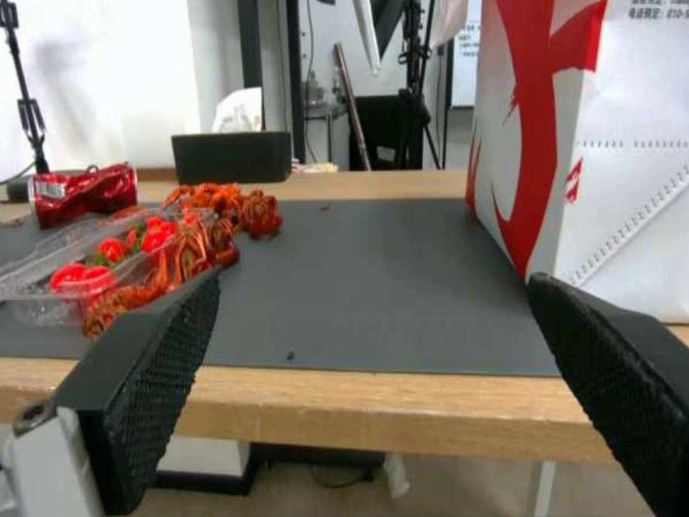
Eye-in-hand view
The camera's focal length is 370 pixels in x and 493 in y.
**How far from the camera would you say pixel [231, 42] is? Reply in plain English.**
Relative to the camera, pixel [231, 42] sits at a depth of 39.7 inches.

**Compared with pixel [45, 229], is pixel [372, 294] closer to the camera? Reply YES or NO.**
YES

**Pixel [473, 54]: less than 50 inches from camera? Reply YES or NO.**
NO

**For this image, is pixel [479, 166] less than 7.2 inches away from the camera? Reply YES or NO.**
NO

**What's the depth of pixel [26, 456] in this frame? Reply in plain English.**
The estimated depth of pixel [26, 456] from the camera is 2.4 inches.

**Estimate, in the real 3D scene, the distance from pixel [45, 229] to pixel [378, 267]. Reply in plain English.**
The 3D distance between pixel [45, 229] and pixel [378, 267] comes to 19.9 inches.

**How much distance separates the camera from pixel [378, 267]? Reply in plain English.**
Seen from the camera, pixel [378, 267] lies at a depth of 14.5 inches.

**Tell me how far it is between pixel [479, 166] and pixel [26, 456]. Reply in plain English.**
The straight-line distance between pixel [479, 166] and pixel [26, 456] is 16.7 inches.

